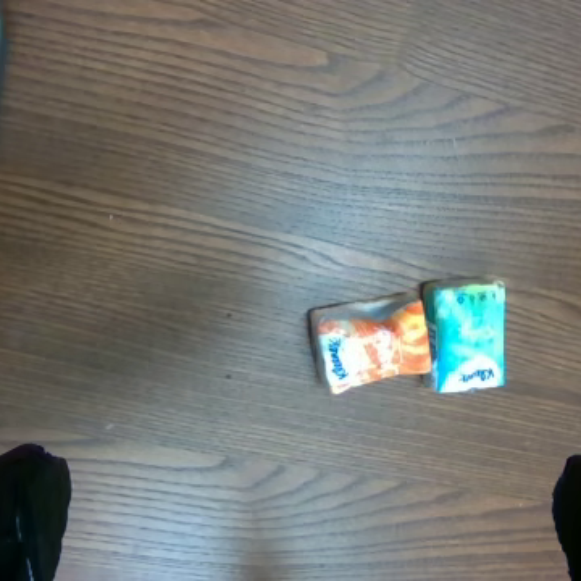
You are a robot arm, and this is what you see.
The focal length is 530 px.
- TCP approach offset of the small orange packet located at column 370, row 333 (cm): 22
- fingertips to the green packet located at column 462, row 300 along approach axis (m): 0.24
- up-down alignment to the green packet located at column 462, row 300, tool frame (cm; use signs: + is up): -9
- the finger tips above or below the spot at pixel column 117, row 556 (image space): above
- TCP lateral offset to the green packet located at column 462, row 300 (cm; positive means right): 10
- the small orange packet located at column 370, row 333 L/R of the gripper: right
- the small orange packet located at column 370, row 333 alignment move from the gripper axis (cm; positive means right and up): (4, -10)
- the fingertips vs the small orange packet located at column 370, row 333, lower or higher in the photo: lower
